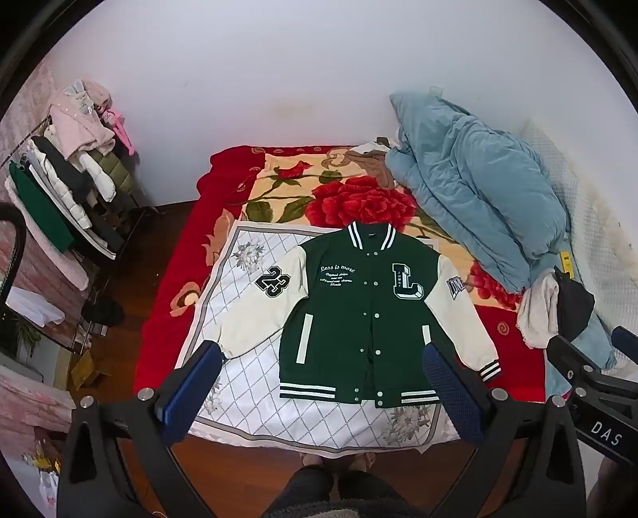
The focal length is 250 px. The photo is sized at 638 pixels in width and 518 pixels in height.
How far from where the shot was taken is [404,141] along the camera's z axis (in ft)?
3.487

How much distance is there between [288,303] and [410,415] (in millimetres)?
513

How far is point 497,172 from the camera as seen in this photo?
0.701m

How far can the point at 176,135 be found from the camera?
4.018ft

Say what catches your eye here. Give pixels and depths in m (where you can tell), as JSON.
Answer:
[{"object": "green varsity jacket", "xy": [358, 310], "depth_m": 0.767}, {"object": "blue duvet", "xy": [478, 191], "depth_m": 0.819}, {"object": "white diamond-patterned cloth", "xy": [247, 382], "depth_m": 0.642}, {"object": "red floral blanket", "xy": [358, 199], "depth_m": 1.075}, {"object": "loaded clothes rack", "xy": [68, 191]}]

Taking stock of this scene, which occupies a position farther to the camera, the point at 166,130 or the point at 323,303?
the point at 166,130

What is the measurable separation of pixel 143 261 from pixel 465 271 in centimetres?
193.9

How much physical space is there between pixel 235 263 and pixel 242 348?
0.337 meters

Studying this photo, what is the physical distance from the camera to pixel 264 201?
3.573 ft

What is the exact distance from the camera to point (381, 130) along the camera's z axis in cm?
126.0

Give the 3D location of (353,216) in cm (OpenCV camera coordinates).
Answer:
(13.1, -21.8, 102.0)

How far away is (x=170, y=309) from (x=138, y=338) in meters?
0.727

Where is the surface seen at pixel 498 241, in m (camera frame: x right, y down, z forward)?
(0.683, -0.107, 0.777)

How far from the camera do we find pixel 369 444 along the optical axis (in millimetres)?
565

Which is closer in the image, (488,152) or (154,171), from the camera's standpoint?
(488,152)

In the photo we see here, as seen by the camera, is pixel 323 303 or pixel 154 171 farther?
pixel 154 171

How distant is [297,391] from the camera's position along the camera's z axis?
0.611 meters

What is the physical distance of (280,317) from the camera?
0.760m
